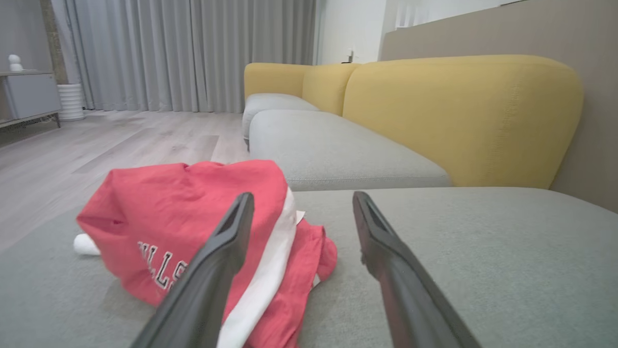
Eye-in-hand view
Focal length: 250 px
quick check: the garment seen at (180, 227) or point (112, 137) closer to cam? Use a full sentence.
Comparing how far the garment seen at (180, 227) and point (112, 137) are from the camera, the nearer is the garment seen at (180, 227).

What's the spatial distance between point (318, 176) and the garment seen at (180, 227)? A rough figure will do. Use a full sentence.
A string stretched from point (318, 176) to the garment seen at (180, 227) would measure 0.46 m.

Which has the lower depth value, point (231, 112) or point (120, 338)? Use a full sentence.
Point (231, 112) and point (120, 338) differ in depth, and the closer of them is point (120, 338).

What's the camera's distance to point (162, 324)? A rough figure will do. Tell me briefly.
The distance from the camera to point (162, 324) is 0.05 m.

How far away does point (318, 176) sit from the point where this was shot? A rough figure will do. Tell me briefly.
Along the camera's viewing axis, point (318, 176) is 0.63 m out.

Which one is more distant from the lens: point (263, 50) or point (469, 109)? Use a full sentence.
Between point (469, 109) and point (263, 50), the one that lies farther from the camera is point (263, 50).

